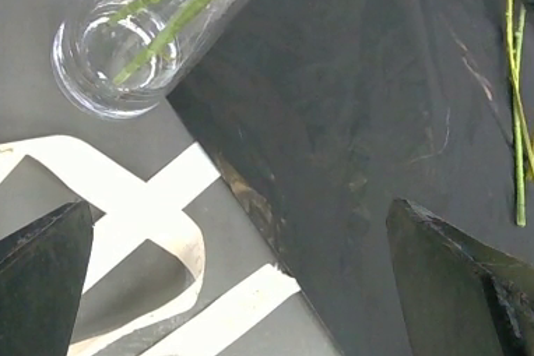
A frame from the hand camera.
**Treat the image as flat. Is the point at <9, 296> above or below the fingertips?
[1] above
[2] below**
2

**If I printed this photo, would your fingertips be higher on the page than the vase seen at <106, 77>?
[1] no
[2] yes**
1

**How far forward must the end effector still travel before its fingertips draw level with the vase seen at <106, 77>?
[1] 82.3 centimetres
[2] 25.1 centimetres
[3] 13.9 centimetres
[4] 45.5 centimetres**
3

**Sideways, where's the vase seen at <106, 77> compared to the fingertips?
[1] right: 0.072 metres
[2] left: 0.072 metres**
2

